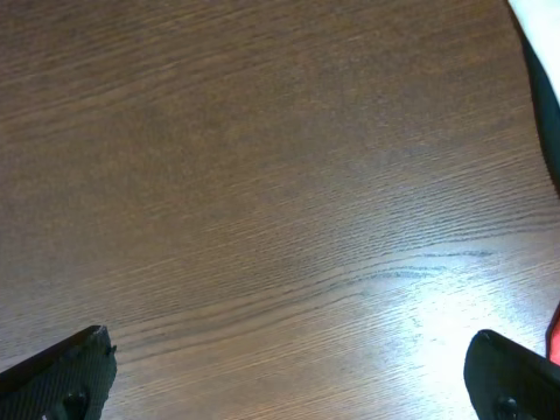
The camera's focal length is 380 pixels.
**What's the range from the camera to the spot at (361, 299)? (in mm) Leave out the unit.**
275

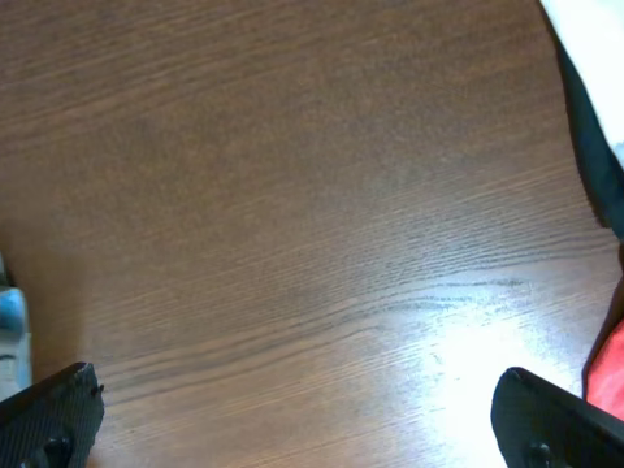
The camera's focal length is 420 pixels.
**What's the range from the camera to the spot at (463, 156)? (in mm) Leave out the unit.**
258

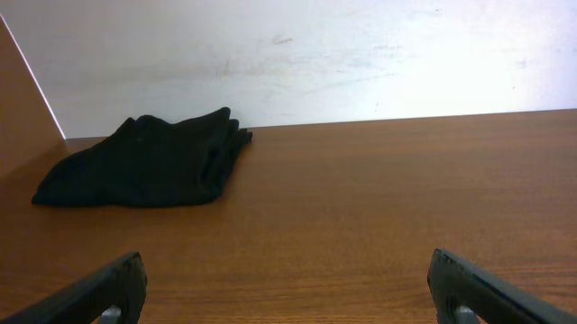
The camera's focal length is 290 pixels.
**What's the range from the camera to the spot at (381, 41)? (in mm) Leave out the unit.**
540

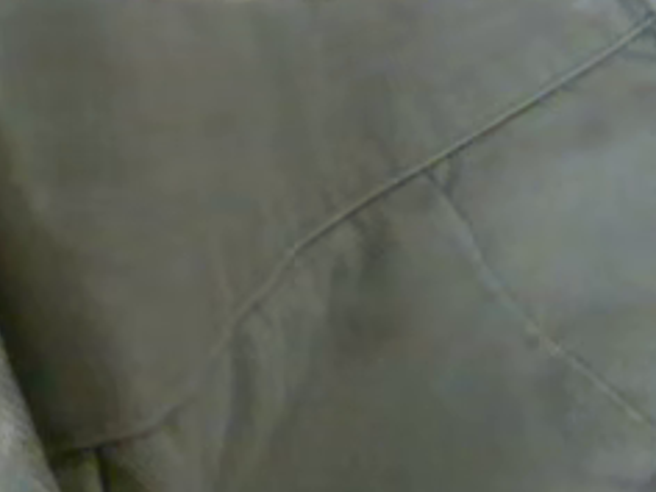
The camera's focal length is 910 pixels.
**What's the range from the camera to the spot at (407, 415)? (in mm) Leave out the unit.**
204

